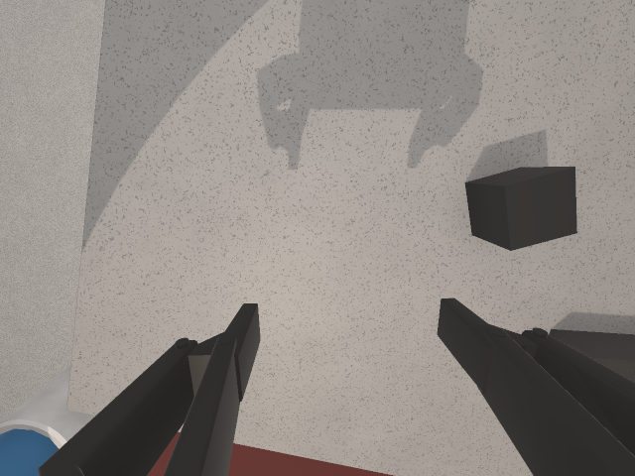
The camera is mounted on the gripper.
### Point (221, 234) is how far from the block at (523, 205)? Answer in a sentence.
The vector from the block at (523, 205) to point (221, 234) has a length of 0.258 m.

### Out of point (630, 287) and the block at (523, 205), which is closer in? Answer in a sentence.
Weighing point (630, 287) against the block at (523, 205) for camera distance, the nearer is the block at (523, 205).

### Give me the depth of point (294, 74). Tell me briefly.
Measured from the camera, point (294, 74) is 0.227 m away.

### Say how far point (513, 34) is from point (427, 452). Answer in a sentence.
A straight line from point (513, 34) to point (427, 452) would be 0.456 m long.

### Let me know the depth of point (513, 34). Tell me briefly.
The camera depth at point (513, 34) is 0.224 m.

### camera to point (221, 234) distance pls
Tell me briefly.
The depth of point (221, 234) is 0.259 m.

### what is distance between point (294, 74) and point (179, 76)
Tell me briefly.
The distance from point (294, 74) to point (179, 76) is 0.096 m.

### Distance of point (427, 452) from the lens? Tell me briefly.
The z-distance from the camera to point (427, 452) is 0.337 m.

